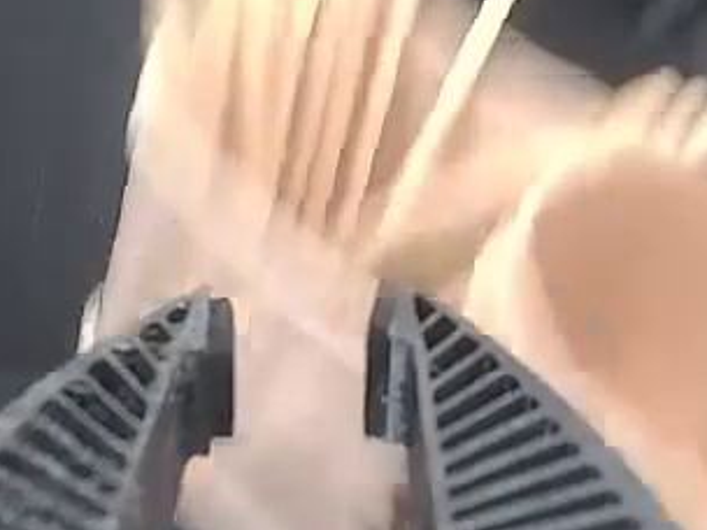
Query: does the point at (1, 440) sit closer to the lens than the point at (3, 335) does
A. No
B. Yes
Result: B.
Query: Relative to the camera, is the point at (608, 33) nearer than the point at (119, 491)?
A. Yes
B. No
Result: B.
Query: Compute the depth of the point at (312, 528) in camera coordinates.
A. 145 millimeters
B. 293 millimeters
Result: B.
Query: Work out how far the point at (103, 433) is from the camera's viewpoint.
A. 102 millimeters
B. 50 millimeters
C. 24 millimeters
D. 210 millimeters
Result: A.
